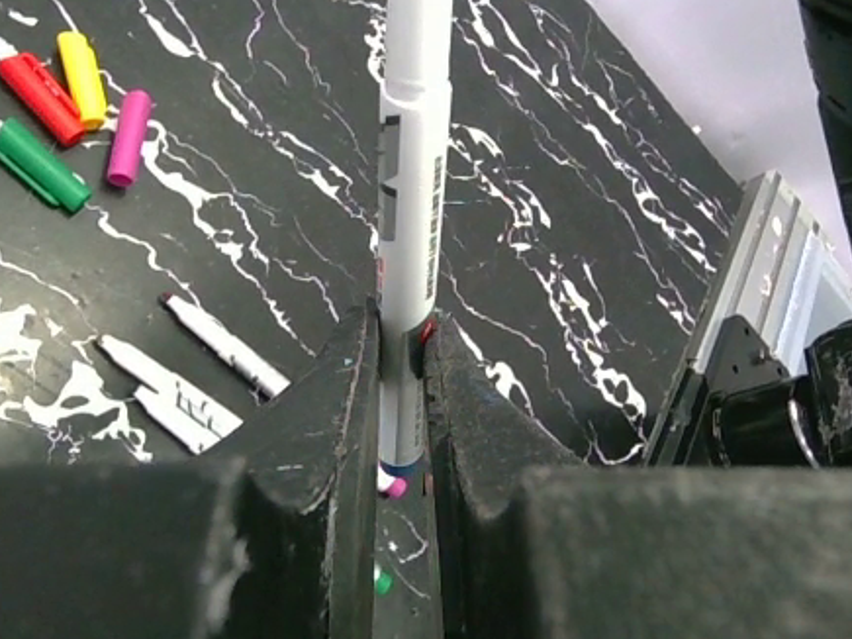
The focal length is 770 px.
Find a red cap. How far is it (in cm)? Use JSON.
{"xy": [22, 71], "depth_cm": 30.5}
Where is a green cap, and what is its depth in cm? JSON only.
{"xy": [18, 146], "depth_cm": 29.2}
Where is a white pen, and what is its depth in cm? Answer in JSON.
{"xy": [414, 110], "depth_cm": 10.6}
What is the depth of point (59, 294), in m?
0.289
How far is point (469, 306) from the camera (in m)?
0.408
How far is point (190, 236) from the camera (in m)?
0.330
